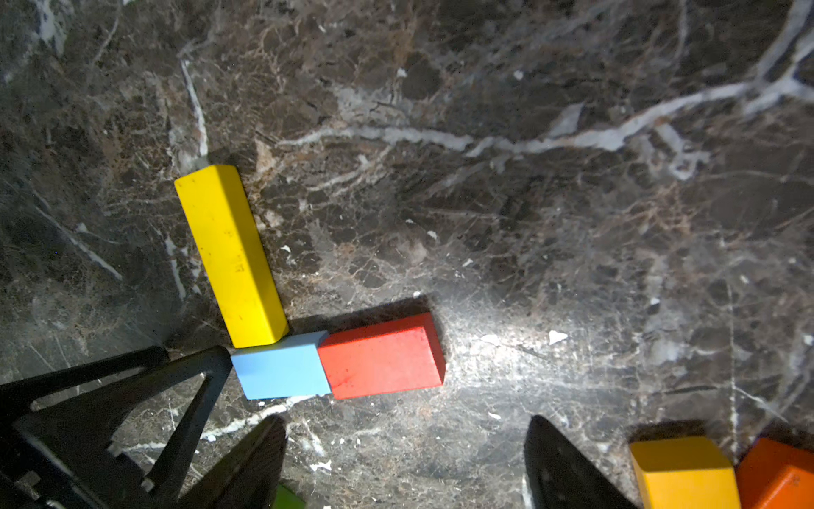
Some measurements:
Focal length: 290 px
Where is the red-orange block at (381, 357) left-right relative to the gripper fingers, and how far in centimetres? No need to be exact.
-> 1 cm to the left
How far ahead of your fingertips is the red-orange block at (381, 357), counting only the way the gripper faces?
Options: 4 cm | 2 cm
-> 4 cm
